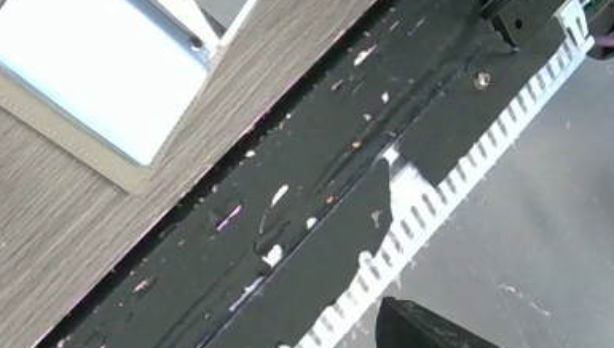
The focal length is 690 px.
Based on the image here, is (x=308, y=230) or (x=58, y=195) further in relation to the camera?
(x=308, y=230)

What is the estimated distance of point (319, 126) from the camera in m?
0.395

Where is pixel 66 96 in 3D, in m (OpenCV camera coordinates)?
(-0.109, -0.035, 0.301)

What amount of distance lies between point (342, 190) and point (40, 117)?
0.589 feet

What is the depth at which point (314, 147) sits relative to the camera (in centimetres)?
39.4

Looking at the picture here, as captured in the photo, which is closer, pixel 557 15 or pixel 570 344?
pixel 557 15

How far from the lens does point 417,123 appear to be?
431mm

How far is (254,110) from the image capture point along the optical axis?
370 mm

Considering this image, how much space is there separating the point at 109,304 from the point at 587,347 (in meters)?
0.382

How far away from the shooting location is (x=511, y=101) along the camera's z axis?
0.475 metres

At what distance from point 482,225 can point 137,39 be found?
0.266m

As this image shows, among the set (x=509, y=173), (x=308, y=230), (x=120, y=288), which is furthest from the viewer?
(x=509, y=173)

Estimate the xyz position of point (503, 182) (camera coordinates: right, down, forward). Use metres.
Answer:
(0.126, 0.007, 0.481)

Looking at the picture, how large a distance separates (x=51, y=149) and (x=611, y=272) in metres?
0.433

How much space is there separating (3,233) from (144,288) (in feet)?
0.253

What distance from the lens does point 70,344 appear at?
319 millimetres

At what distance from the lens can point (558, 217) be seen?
51.6cm

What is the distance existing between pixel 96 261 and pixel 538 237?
1.037 feet

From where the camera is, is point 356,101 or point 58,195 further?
point 356,101

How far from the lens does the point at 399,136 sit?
16.69 inches

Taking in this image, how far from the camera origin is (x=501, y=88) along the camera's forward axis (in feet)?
1.538

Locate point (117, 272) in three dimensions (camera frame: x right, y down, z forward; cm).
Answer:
(-9.6, 4.9, 33.6)

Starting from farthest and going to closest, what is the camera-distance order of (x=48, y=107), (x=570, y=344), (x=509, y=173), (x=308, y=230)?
(x=570, y=344) > (x=509, y=173) > (x=308, y=230) > (x=48, y=107)
